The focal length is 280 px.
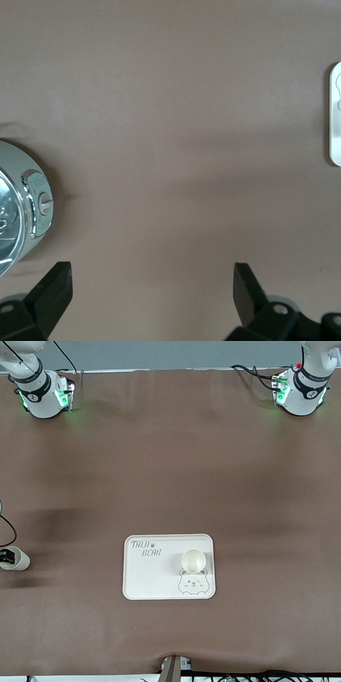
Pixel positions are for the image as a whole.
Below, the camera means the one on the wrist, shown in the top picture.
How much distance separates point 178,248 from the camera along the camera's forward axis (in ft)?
2.000

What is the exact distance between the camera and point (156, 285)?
0.620 m

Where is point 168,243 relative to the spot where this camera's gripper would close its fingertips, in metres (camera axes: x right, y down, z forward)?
(0.007, 0.097, 0.443)

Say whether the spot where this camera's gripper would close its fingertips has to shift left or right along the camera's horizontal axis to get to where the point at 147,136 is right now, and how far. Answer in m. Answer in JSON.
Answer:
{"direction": "left", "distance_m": 0.037}

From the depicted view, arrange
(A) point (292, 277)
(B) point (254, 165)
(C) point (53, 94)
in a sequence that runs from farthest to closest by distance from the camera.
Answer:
1. (A) point (292, 277)
2. (B) point (254, 165)
3. (C) point (53, 94)

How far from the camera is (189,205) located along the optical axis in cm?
59.6

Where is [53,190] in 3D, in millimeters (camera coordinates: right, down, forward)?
(-246, 42, 573)

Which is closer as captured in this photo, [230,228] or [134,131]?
[134,131]

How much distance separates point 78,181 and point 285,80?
18.80 inches

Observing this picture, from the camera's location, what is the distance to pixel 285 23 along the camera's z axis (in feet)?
1.813

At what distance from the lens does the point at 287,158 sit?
1.951ft

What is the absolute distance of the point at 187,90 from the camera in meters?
0.559

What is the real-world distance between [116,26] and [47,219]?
1.280 feet

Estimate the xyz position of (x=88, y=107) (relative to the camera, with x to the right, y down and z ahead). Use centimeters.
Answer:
(-16.3, -12.6, 55.2)

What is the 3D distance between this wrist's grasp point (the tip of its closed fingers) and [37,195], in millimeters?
380

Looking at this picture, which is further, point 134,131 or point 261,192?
point 261,192

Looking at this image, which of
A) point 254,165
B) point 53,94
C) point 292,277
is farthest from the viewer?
point 292,277

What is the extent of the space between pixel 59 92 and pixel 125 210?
274 mm

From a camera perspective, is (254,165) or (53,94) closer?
(53,94)

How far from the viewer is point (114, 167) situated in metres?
0.574

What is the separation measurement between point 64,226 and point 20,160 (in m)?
0.174

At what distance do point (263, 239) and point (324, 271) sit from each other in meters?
0.177

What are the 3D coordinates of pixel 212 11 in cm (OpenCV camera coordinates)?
(8.1, -31.1, 54.0)

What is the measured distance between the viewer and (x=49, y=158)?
562 mm

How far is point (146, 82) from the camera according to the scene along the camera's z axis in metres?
0.551

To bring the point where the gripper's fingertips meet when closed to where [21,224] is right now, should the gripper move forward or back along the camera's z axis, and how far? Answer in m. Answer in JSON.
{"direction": "forward", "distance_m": 0.290}

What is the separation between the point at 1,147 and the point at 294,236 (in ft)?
2.059
